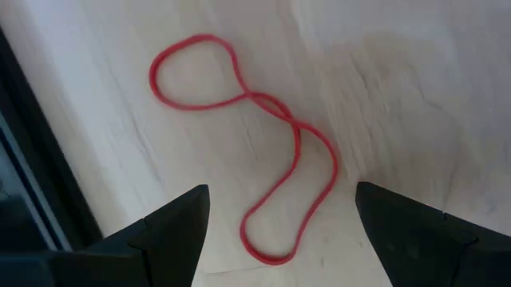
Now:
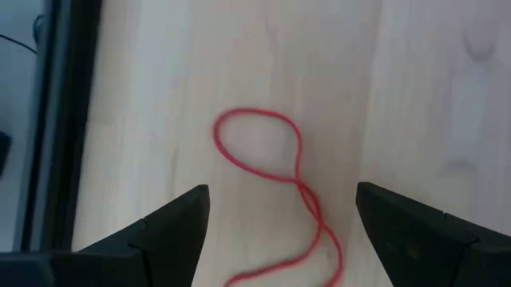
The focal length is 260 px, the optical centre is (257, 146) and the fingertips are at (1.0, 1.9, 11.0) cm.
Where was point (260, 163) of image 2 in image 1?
[209, 98]
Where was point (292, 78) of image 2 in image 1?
out of view
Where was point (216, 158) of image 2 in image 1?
[170, 115]
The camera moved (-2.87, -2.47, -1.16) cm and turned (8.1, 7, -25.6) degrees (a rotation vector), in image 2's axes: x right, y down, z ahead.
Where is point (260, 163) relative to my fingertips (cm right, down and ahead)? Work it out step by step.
Match in image 1: (209, 98)
Lens distortion: small
With the camera's turn undone = (209, 98) rotated by (-8.1, -7, 25.6) degrees = (195, 110)
Shift in x = 195 - 260 = -65 px
Pixels from centre = 195 - 257 = -62 px
Depth = (focal length × move right - pixels from centre × move ahead) / shift = (260 × (-2.87) - (-62) × (-1.16)) / (-65) = (-746.2 - 71.92) / (-65) = -818.12 / (-65) = 12.6 cm
Right of the camera = (x - centre x) × depth / focal length = (260 - 257) × 12.6 / 260 = 0.1 cm
Down from the camera = (y - centre y) × depth / focal length = (163 - 146) × 12.6 / 260 = 0.8 cm
From the fingertips = (right, down, depth) - fingertips = (0.1, 0.8, 12.6) - (1.0, 1.9, 11.0) = (-0.9, -1.1, 1.6) cm
Between the fingers? no
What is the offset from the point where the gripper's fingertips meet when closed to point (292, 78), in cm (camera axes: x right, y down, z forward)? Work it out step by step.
Match in image 1: out of view, so can't triangulate
Estimated depth ≈ 12.4 cm
Right of the camera = (x - centre x) × depth / focal length = (292 - 257) × 12.4 / 260 = 1.7 cm
Down from the camera = (y - centre y) × depth / focal length = (78 - 146) × 12.4 / 260 = -3.2 cm
From the fingertips = (right, down, depth) - fingertips = (1.7, -3.2, 12.4) - (1.0, 1.9, 11.0) = (0.7, -5.1, 1.4) cm
Between the fingers? no
